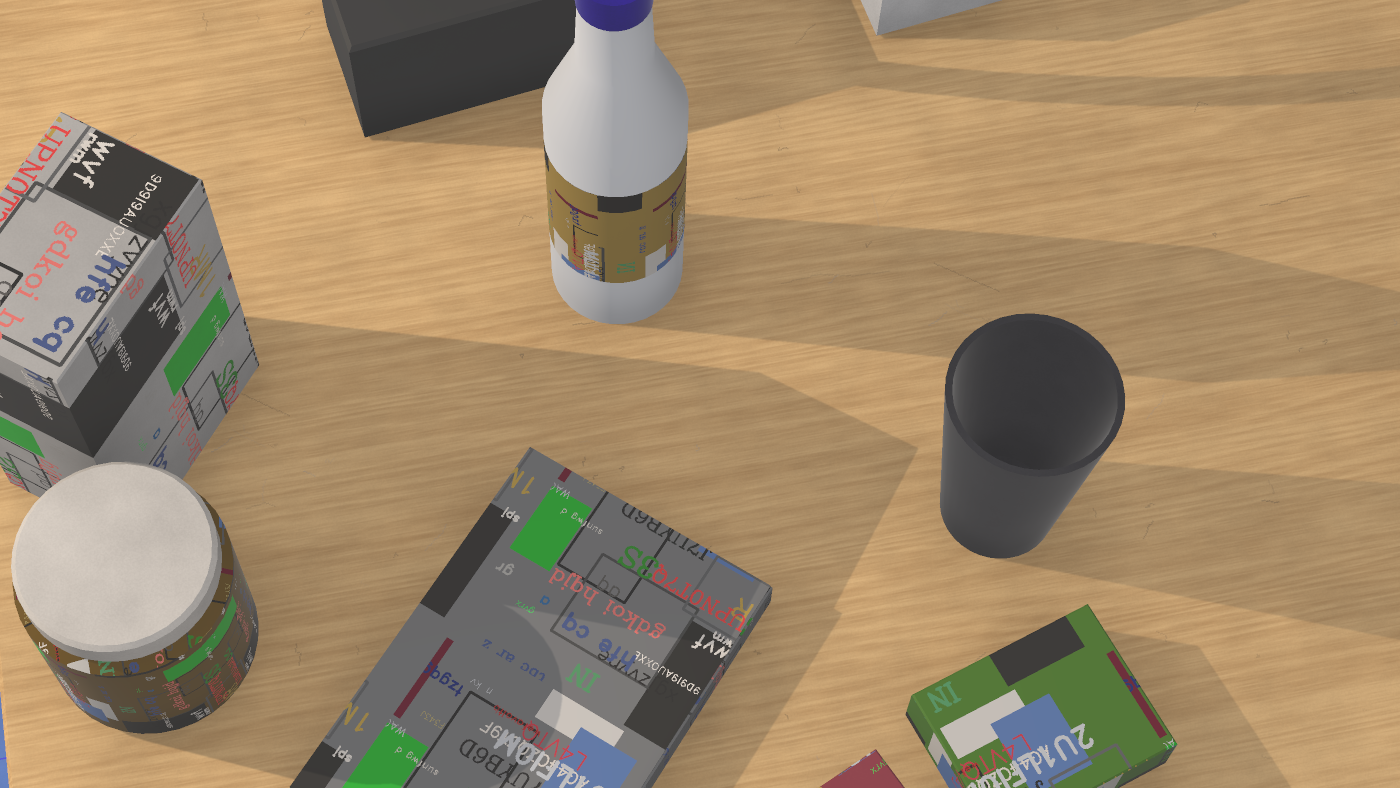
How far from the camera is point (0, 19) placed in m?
1.186

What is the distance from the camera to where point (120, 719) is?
1015 millimetres

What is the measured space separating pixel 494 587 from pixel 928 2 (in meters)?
0.358

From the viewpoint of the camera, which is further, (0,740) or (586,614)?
(0,740)

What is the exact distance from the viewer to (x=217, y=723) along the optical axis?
103.9 cm

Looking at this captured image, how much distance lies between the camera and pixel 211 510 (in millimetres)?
993

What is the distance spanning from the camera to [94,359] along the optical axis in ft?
3.096

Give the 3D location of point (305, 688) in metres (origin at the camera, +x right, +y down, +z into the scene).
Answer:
(-0.166, 0.124, 1.046)

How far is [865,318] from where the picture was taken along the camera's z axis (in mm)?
1128

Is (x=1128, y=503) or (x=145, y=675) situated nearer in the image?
(x=145, y=675)

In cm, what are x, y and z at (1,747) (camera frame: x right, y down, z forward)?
(-50.0, 25.3, 177.5)

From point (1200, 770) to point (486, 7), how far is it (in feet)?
1.491

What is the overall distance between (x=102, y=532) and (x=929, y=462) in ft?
1.182

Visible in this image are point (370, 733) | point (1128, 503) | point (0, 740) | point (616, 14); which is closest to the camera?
point (616, 14)

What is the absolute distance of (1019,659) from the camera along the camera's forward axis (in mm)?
1030

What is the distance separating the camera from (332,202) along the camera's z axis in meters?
1.147

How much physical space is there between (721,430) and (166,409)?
242mm
